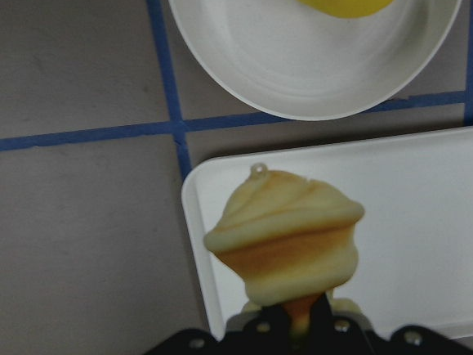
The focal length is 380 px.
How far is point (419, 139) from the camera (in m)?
0.322
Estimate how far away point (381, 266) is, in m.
0.364
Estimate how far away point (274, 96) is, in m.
0.285
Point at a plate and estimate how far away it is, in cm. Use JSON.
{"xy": [298, 62], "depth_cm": 29.5}
